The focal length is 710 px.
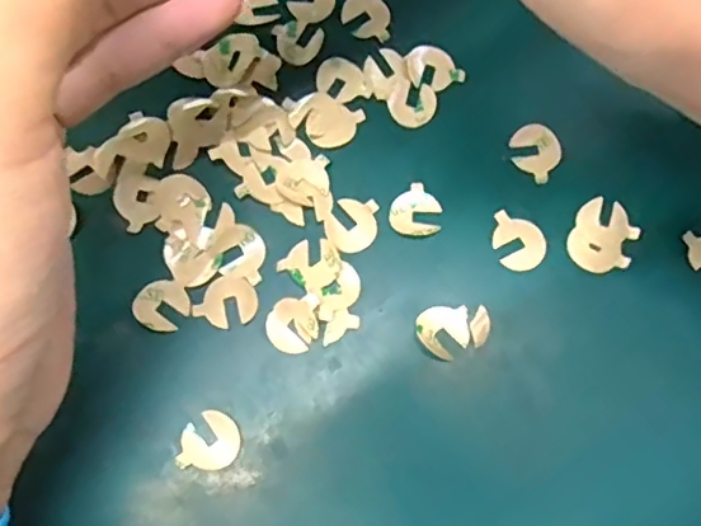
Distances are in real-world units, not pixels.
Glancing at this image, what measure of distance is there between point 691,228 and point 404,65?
113mm

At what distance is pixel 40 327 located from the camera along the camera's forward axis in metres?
0.140

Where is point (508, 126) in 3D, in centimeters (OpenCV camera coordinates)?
(5.6, -4.8, 25.0)

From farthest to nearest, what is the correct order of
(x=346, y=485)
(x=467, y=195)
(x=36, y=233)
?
1. (x=467, y=195)
2. (x=346, y=485)
3. (x=36, y=233)

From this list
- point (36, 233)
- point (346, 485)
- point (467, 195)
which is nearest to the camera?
point (36, 233)

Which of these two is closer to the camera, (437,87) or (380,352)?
(380,352)

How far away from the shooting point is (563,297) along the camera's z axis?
0.234 meters

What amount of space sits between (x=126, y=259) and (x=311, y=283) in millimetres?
62

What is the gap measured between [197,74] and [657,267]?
0.560 feet

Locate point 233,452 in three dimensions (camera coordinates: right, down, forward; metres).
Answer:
(-0.036, 0.058, 0.218)

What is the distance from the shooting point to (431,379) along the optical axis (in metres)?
0.226

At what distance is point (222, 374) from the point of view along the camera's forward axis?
8.83 inches

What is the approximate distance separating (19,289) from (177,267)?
103mm

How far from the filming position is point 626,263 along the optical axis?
0.235m

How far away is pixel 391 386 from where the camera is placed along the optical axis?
0.226 metres

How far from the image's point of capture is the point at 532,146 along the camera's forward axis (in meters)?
0.246

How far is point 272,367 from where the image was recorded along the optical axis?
0.225 metres

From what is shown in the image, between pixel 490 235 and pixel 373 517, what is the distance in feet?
0.321

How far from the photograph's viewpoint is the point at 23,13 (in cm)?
12.6

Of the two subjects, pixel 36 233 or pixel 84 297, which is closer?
pixel 36 233

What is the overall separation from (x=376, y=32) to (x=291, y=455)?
151mm

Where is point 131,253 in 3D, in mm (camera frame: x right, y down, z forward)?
(-72, -3, 234)
